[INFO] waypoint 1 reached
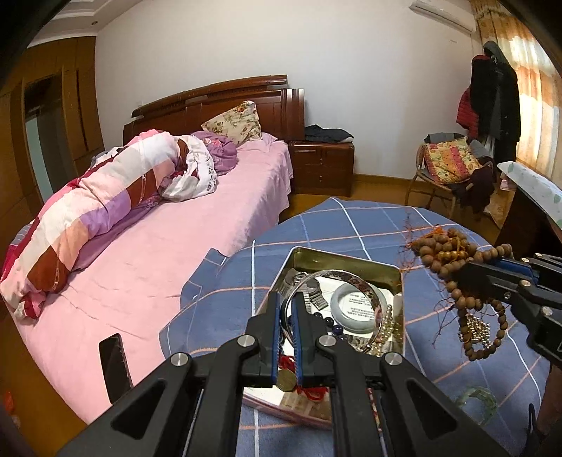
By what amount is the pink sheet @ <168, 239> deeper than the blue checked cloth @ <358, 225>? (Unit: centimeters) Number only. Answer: 25.1
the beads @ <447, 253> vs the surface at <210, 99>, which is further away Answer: surface at <210, 99>
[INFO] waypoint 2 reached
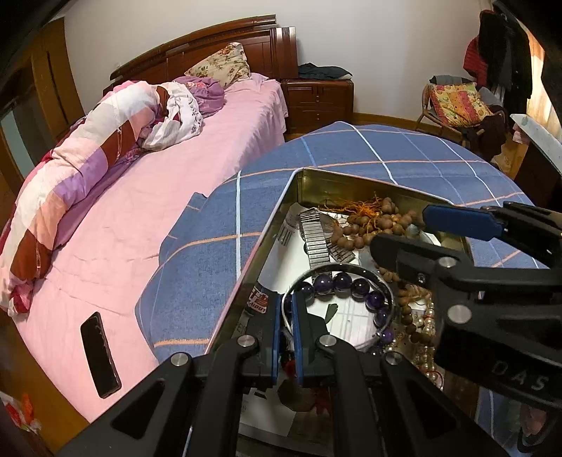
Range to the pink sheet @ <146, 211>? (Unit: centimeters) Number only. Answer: 45.9
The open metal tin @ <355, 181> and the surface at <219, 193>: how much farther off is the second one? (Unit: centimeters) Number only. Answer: 5.7
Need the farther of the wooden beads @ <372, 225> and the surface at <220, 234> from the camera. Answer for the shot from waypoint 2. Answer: surface at <220, 234>
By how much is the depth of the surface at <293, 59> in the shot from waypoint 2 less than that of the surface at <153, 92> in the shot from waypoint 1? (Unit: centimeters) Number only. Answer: 44.4
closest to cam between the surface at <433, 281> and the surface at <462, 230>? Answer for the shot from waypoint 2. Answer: surface at <433, 281>
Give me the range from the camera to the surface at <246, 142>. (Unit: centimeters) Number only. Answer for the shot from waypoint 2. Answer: 67.7
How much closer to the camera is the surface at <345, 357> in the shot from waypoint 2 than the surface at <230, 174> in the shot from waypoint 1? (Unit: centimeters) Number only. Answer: 103.8
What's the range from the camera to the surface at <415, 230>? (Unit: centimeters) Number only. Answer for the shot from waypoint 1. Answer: 37.1
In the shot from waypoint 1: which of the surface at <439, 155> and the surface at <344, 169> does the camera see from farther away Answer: surface at <344, 169>
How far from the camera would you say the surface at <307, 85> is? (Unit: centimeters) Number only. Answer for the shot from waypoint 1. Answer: 157.2
